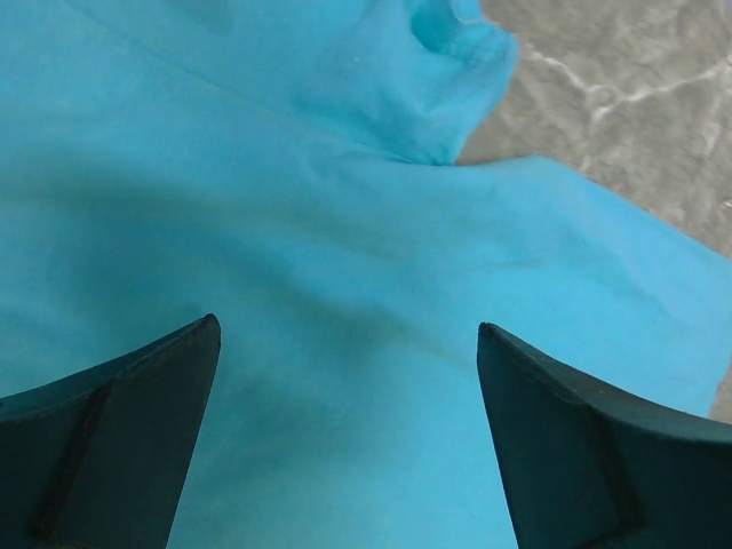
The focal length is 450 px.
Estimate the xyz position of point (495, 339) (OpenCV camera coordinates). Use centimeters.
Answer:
(3.8, 1.8, 12.8)

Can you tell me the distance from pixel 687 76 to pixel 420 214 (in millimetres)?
253

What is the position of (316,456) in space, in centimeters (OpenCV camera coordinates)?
(-2.3, 8.5, 21.1)

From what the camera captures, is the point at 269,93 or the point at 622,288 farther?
the point at 622,288

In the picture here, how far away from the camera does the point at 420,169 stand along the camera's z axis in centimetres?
21.6

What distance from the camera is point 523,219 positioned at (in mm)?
256

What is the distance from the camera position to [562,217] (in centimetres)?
27.2

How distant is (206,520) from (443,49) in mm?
238

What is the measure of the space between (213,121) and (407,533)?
23.2 cm

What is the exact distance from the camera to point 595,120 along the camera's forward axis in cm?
27.5

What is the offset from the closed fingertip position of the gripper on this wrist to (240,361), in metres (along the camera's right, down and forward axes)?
(-0.046, 0.018, 0.039)

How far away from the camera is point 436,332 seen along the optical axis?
0.236 meters

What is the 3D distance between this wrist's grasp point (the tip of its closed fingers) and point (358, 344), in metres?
0.067

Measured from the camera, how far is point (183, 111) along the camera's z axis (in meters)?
0.162

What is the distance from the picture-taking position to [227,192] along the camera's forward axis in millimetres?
174

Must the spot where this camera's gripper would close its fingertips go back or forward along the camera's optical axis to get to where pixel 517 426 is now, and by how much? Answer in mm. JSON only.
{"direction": "back", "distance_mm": 40}

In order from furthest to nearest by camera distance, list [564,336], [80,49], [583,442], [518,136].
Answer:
[564,336] > [518,136] > [80,49] > [583,442]

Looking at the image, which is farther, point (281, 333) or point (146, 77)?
point (281, 333)

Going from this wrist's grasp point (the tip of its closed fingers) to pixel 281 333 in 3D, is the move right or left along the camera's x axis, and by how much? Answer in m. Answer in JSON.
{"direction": "left", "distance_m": 0.030}

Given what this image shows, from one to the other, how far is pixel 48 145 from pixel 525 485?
172 mm

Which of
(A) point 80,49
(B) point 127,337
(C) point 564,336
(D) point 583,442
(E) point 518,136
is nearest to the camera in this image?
(D) point 583,442

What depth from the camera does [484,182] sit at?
0.238m

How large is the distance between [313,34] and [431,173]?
8.2cm

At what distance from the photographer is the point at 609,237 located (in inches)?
11.71

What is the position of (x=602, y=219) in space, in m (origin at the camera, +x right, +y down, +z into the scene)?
(0.156, -0.038, 0.292)

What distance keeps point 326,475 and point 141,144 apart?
0.166m
